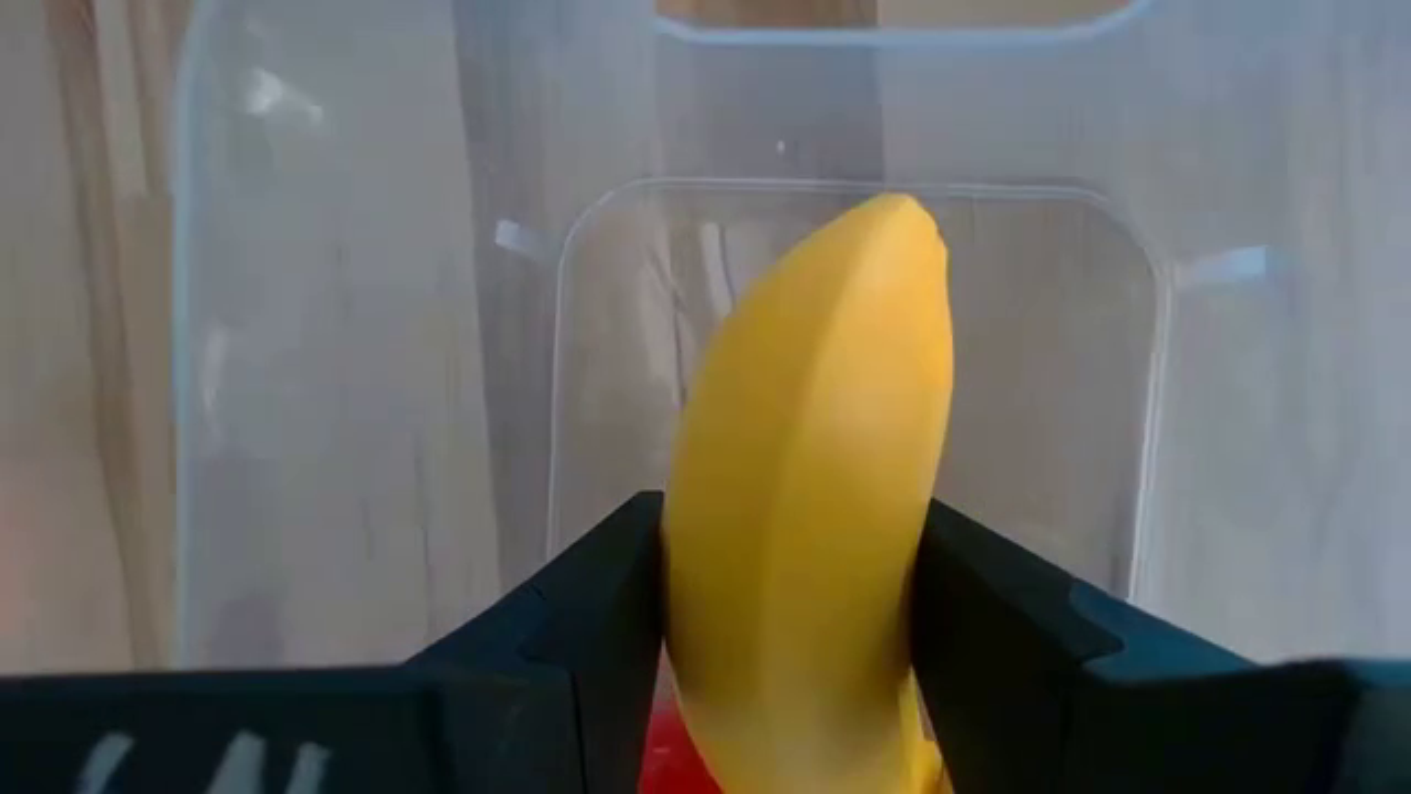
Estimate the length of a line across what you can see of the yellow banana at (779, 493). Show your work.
Real size ≈ 3.2 cm
Edges: (667, 493), (931, 494)
Size in the image = √((931 - 667)² + (494 - 493)²) = 264 px
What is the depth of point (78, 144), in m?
0.161
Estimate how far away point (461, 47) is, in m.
0.148
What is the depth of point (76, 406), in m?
0.165
